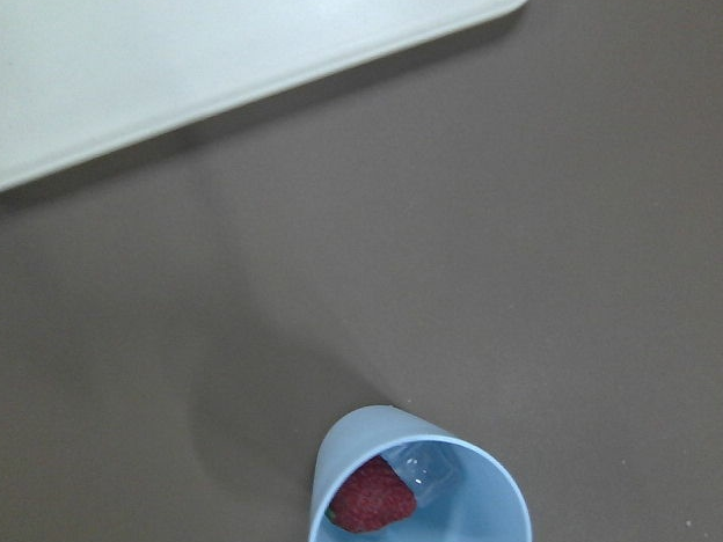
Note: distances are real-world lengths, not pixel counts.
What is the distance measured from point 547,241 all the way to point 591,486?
0.426 ft

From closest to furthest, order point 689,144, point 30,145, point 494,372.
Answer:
1. point 30,145
2. point 494,372
3. point 689,144

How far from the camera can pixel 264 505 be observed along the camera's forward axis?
24.9cm

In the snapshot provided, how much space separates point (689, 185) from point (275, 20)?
0.231 m

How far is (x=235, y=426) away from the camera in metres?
0.247

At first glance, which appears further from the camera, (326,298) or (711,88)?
(711,88)

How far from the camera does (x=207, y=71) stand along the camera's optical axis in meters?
0.244

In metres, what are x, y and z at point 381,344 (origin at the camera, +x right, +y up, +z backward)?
(0.010, -0.035, -0.259)

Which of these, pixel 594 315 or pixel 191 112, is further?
pixel 594 315

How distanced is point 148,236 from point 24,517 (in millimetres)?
133

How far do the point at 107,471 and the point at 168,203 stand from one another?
12.2 centimetres

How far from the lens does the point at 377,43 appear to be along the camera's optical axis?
25.6cm

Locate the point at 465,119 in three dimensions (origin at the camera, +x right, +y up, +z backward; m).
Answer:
(0.051, 0.075, -0.267)

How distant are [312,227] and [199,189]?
0.175 feet

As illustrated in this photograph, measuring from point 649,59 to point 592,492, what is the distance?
23.0 centimetres

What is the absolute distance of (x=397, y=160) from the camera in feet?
0.856

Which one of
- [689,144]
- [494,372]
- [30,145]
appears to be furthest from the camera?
[689,144]

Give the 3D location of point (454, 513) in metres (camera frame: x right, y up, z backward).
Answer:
(0.039, -0.102, -0.225)

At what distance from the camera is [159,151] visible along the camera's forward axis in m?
0.241

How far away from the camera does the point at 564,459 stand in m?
0.276

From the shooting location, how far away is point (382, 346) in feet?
0.850

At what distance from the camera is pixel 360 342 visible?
257 mm

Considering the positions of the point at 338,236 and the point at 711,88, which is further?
the point at 711,88
